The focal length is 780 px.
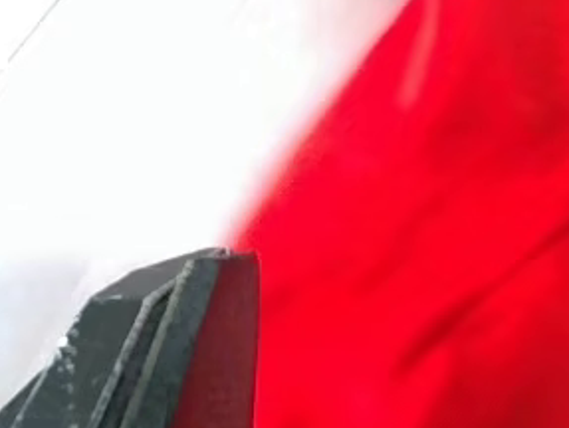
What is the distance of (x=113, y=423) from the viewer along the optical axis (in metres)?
0.06

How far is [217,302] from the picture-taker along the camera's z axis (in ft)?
0.26

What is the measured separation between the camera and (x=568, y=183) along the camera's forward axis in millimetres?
139

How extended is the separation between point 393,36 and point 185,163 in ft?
0.17

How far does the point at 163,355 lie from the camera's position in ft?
0.23

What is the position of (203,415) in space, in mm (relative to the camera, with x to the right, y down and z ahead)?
(-7, 18, 73)

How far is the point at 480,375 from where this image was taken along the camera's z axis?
12.2 cm

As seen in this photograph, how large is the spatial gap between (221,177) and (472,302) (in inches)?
2.39

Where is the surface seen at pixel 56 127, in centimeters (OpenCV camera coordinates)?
(-4.7, -1.8, 17.1)

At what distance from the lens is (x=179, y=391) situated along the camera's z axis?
66 mm

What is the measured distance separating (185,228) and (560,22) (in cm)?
8.7

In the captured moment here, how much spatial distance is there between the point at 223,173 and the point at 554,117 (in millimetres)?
67

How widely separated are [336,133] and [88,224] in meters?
0.05

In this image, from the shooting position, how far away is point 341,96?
16.7cm

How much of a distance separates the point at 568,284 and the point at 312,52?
7.9 centimetres

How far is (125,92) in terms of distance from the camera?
0.571ft

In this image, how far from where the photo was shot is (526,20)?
0.519 ft

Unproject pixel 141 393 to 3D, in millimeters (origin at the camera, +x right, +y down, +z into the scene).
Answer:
(-12, 15, 66)
